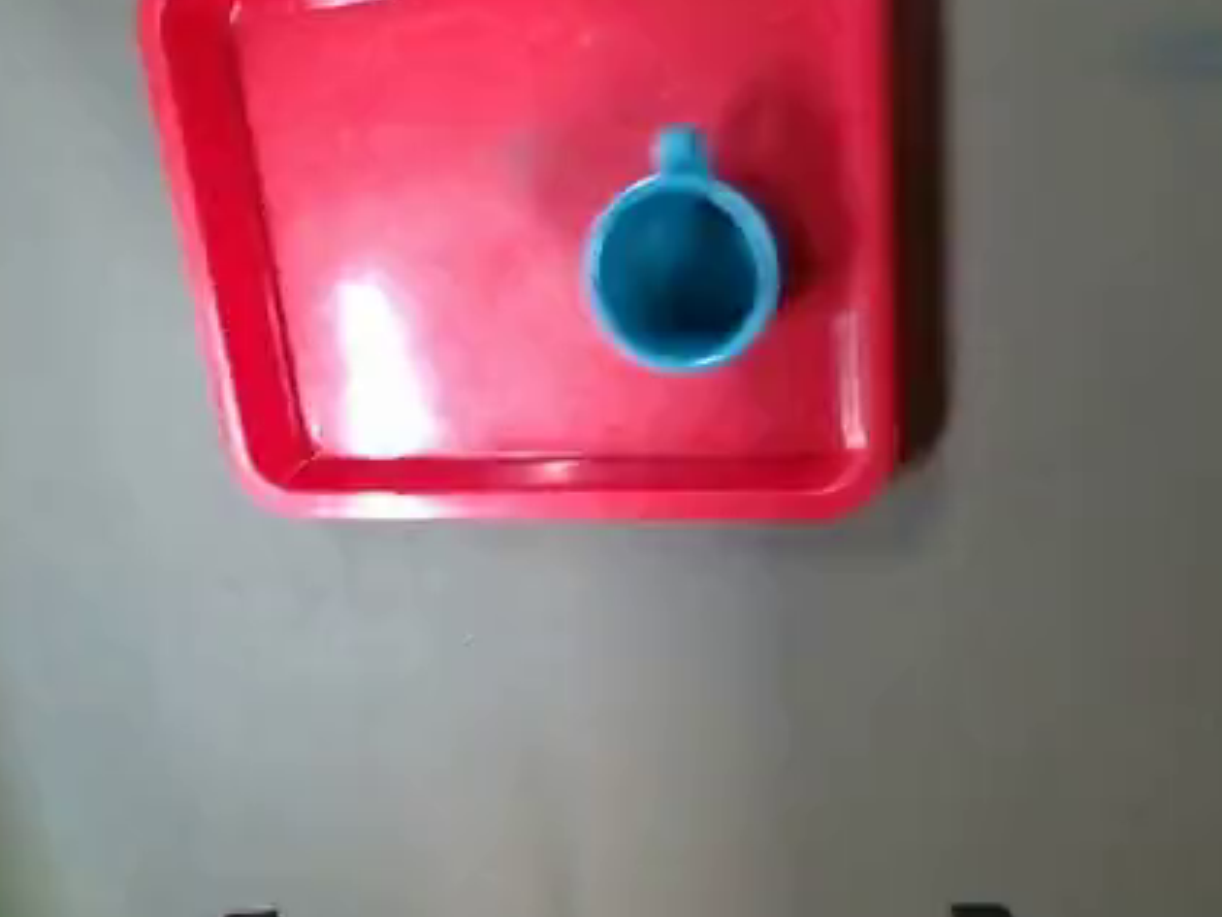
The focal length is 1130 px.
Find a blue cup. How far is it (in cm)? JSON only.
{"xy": [679, 248], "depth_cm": 49.3}
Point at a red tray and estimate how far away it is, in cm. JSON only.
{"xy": [408, 97], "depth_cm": 51.1}
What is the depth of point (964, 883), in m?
0.57
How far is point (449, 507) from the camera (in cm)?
54.4
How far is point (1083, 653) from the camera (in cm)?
51.7
